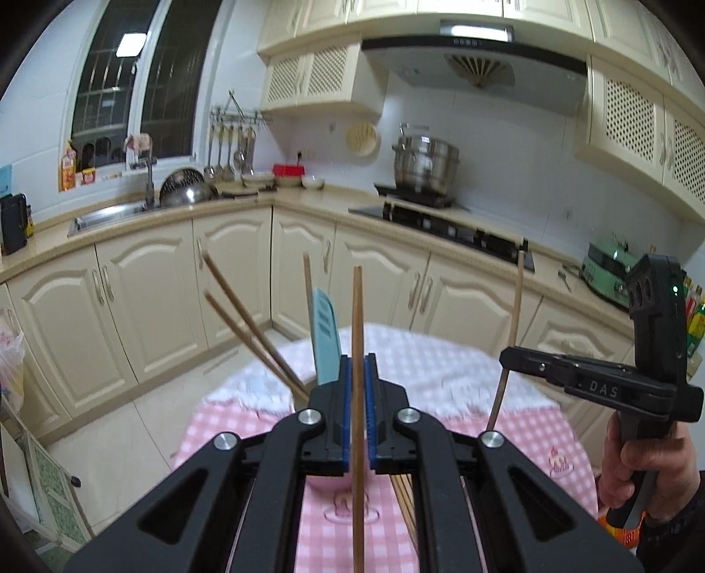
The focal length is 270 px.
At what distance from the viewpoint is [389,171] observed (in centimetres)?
146.3

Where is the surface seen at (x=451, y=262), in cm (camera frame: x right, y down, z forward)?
(31.9, -10.6, 85.6)

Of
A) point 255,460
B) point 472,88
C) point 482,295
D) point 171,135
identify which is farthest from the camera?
point 171,135

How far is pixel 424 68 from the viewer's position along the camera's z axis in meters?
0.922

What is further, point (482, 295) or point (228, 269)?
point (228, 269)

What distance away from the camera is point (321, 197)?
54.70 inches

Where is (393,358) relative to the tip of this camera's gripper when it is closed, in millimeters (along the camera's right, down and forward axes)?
(63, 71, 312)

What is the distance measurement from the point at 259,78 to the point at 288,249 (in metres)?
1.274

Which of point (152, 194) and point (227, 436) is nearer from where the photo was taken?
point (227, 436)

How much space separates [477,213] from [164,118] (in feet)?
6.124

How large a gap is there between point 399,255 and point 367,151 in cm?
86.4

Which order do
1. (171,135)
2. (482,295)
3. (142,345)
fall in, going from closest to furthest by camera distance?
(482,295)
(142,345)
(171,135)

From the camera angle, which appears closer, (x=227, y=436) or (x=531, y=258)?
(x=227, y=436)

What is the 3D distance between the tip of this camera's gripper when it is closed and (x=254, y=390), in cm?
26.7

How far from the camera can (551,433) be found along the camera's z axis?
0.996ft

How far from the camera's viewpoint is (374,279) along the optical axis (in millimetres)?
1056

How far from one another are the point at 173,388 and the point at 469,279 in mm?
1365

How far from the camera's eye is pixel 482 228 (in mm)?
880

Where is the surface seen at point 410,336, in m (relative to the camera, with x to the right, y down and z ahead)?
(0.103, 0.078, 0.504)

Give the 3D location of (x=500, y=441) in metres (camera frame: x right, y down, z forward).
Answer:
(0.042, 0.043, 0.063)

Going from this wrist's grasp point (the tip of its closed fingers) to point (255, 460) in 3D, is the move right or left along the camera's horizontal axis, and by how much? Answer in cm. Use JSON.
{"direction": "left", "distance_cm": 2.9}

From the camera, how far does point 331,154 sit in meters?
1.631

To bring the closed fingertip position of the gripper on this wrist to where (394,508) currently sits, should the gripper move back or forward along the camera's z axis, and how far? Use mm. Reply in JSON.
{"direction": "forward", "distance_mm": 87}

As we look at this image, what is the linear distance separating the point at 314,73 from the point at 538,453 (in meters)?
1.783

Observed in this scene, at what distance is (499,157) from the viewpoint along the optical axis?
1.093 m

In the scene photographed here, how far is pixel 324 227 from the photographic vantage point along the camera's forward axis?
111.8 centimetres

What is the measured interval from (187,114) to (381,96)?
118.7 cm
